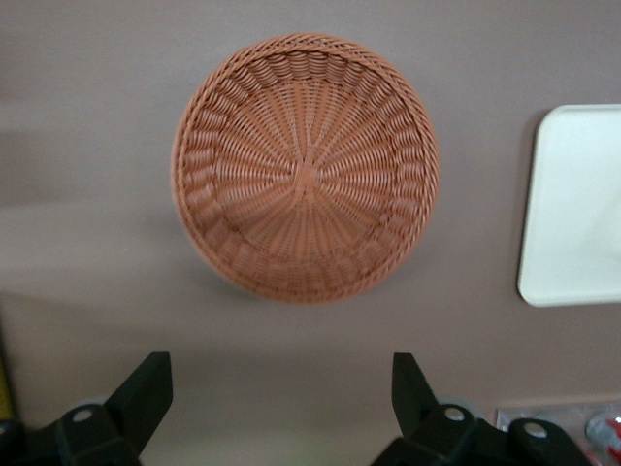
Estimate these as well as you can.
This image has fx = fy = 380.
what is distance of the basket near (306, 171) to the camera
0.453m
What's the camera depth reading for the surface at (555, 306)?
0.541m
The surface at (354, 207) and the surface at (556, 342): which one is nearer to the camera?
the surface at (354, 207)
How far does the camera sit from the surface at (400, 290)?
0.514m
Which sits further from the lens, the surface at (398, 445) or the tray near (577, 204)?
the tray near (577, 204)
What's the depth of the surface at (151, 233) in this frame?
0.468m
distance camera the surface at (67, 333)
0.493m
